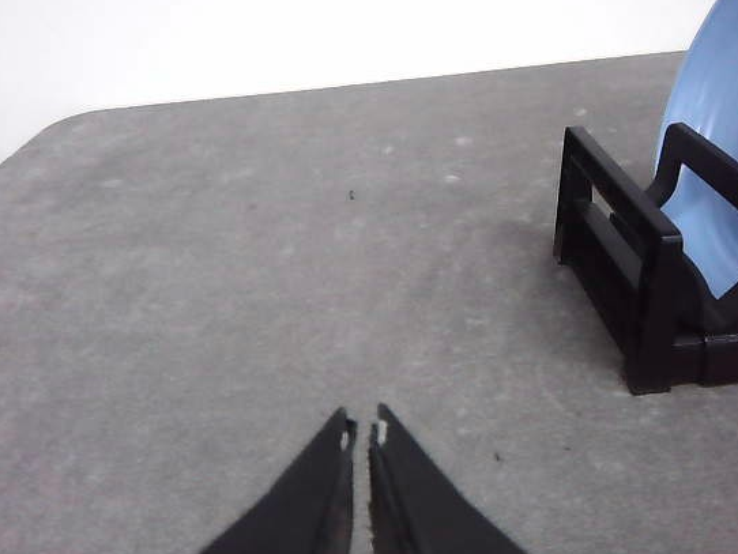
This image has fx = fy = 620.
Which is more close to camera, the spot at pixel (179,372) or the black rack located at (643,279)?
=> the black rack located at (643,279)
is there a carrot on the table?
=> no, there's no carrot
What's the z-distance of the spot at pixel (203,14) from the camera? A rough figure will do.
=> roughly 0.68 meters
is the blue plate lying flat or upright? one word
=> upright
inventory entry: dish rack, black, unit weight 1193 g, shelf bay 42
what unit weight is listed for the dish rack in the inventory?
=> 1193 g
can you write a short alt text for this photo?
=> a gripper points over a mostly bare grey surface with a blue plate in a black rack off to the right.
